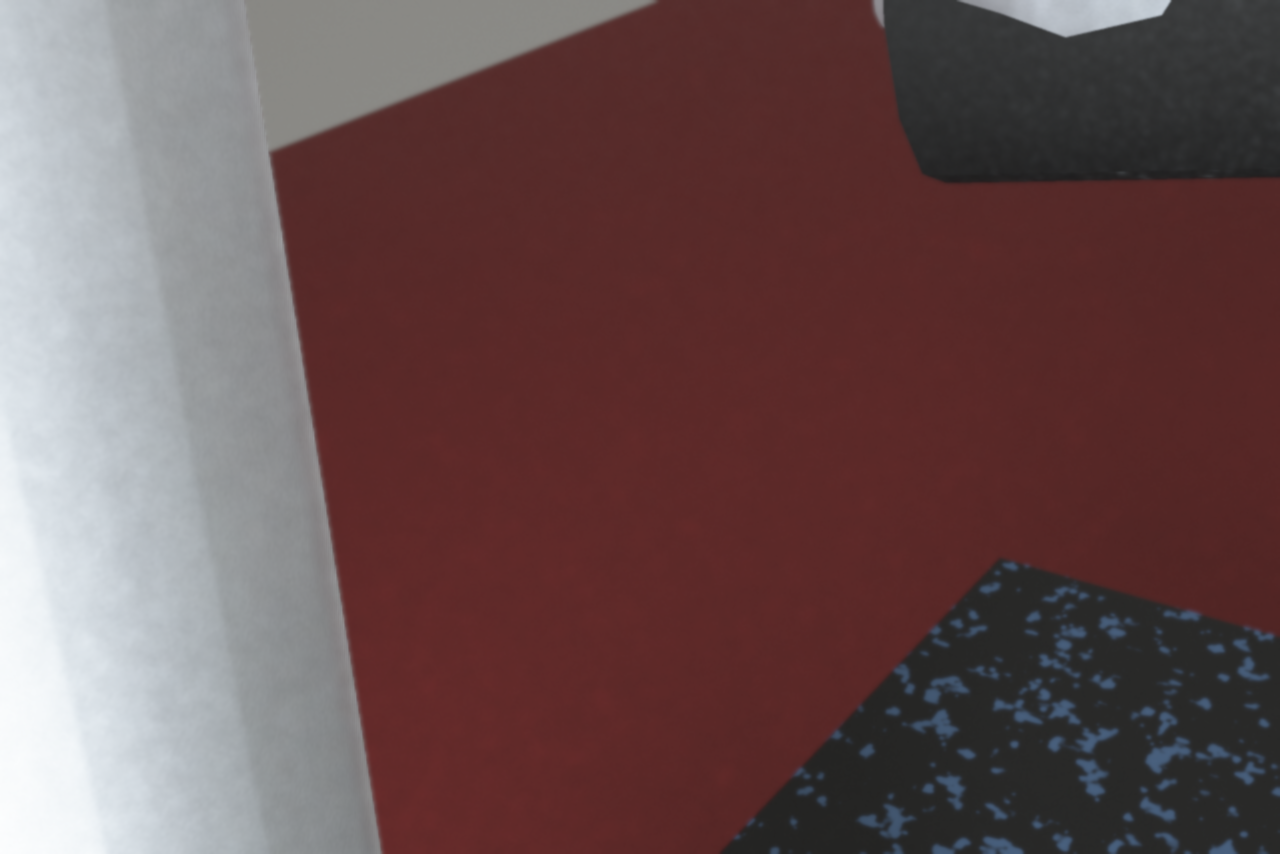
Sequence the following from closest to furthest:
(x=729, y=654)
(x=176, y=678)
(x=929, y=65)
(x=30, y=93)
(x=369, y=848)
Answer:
(x=30, y=93), (x=176, y=678), (x=369, y=848), (x=929, y=65), (x=729, y=654)

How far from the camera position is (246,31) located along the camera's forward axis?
0.16 metres

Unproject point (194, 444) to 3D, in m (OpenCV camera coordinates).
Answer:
(-0.049, 0.002, 0.143)

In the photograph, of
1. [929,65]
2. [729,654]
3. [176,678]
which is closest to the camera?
[176,678]

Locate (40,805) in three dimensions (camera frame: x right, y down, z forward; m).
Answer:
(-0.064, 0.040, 0.139)

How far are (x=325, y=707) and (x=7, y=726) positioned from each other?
0.136 feet

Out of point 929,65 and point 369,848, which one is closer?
point 369,848

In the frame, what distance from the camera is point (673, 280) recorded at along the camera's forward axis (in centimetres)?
292.1

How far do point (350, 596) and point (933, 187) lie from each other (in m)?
1.84

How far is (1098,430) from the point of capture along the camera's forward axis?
2053mm

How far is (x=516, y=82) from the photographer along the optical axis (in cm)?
499.6

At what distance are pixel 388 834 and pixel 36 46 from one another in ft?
4.98

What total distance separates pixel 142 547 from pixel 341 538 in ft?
6.81

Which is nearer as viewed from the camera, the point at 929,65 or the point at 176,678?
the point at 176,678

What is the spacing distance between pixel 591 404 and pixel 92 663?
230.4 cm

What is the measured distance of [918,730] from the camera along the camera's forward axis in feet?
1.71

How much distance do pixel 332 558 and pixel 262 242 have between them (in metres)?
0.05

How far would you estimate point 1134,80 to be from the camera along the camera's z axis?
26.4 cm

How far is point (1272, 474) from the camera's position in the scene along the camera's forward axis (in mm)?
1867

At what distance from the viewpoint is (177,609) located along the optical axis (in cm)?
14.5

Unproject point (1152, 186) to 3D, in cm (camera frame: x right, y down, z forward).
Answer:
(114.5, -53.7, 292.4)

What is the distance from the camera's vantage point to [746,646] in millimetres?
1728

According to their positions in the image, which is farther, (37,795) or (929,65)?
(929,65)
